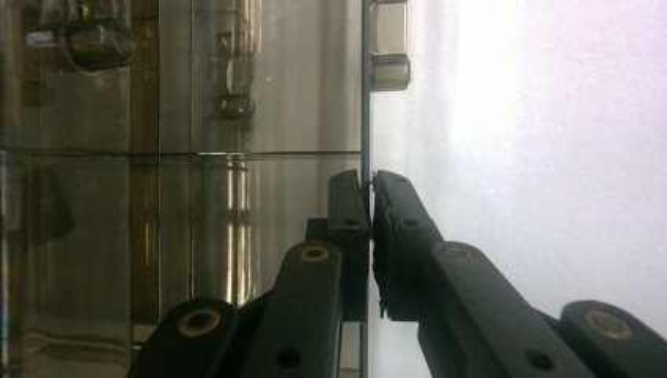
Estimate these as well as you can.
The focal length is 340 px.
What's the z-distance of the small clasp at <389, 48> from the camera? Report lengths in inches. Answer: 4.3
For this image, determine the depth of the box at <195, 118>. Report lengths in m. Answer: 0.161
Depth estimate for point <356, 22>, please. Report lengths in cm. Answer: 15.0
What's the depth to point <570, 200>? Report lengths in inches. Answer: 5.3
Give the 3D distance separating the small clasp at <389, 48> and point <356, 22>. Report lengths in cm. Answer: 4.9
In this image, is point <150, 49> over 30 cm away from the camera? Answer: nope
